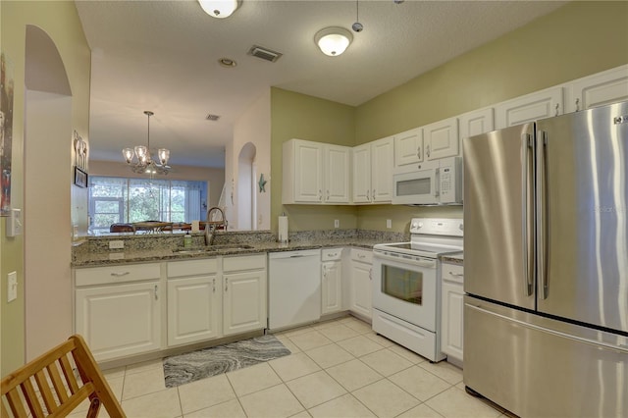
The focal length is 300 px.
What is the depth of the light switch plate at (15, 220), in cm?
125.1
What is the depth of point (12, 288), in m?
1.245
